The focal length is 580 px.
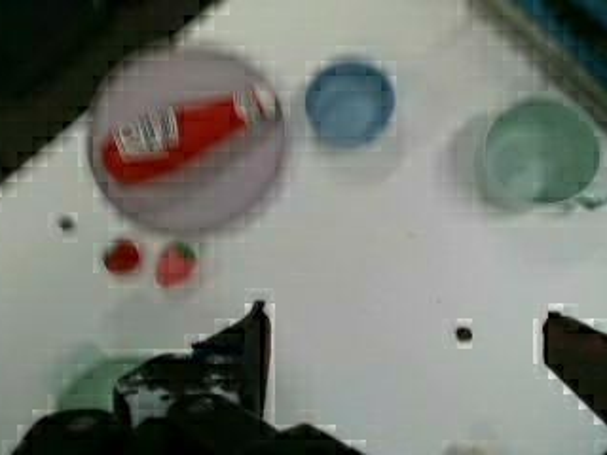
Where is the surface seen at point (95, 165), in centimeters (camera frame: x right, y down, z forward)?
(-23.3, -6.9, 65.1)

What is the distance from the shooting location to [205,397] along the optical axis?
0.102 metres

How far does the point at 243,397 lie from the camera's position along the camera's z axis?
11.1 cm

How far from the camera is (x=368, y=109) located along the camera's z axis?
67.1cm

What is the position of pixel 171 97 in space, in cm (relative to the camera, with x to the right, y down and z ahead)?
(-14.9, -14.7, 65.7)

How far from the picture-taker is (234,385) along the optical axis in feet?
0.365

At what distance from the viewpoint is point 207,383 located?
0.111 meters

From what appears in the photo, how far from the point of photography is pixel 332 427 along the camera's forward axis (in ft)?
2.201

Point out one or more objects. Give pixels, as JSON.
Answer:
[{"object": "strainer", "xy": [84, 385]}]

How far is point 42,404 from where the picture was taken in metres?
0.675

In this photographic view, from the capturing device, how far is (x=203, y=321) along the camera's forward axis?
668mm
